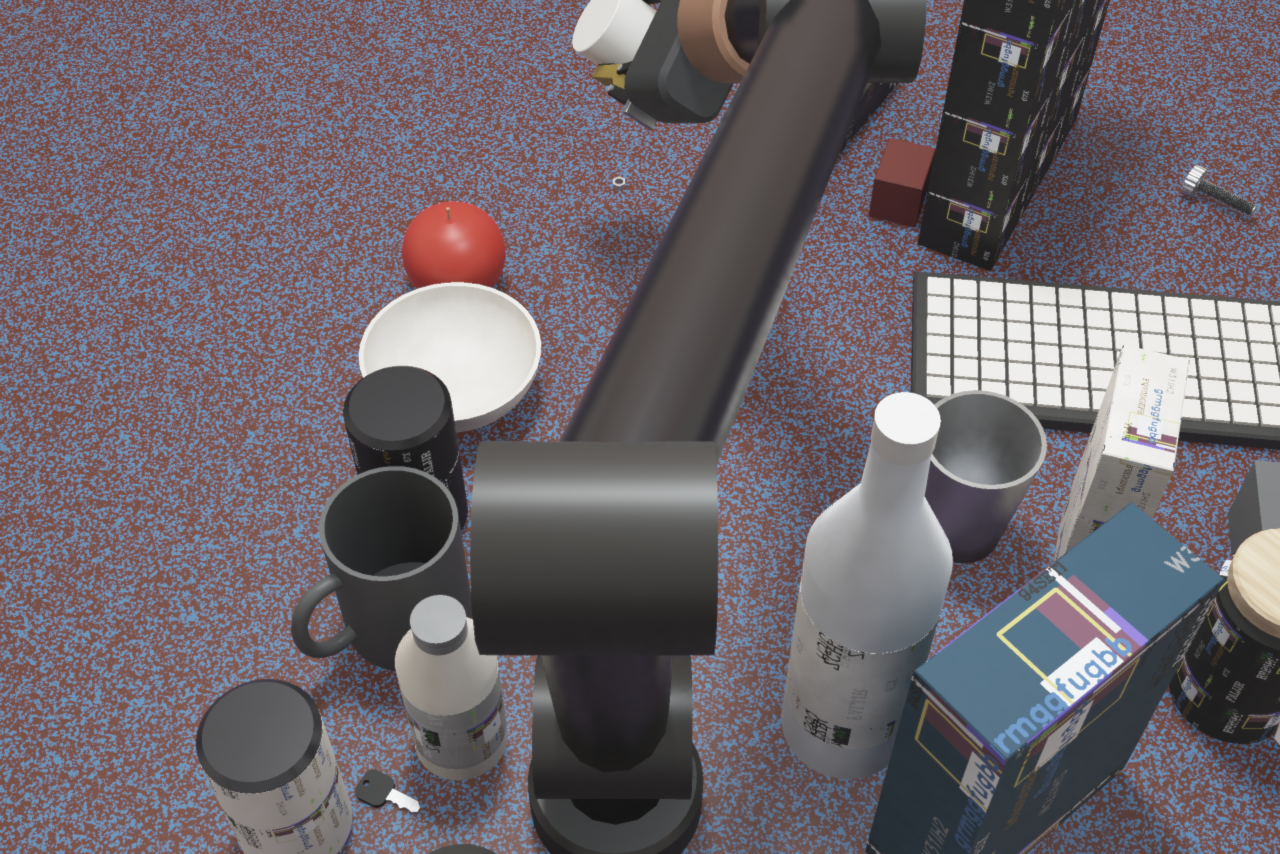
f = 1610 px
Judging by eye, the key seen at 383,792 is 949 millimeters from the camera.
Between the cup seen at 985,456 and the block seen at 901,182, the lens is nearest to the cup.
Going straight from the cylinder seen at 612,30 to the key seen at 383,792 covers 509 millimeters.
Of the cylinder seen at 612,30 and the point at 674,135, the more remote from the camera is the point at 674,135.
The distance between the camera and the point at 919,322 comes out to 1159 millimeters.
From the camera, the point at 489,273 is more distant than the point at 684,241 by 483 millimeters.
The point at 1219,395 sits 1114 millimeters from the camera.
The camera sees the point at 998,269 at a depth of 1210 millimeters.
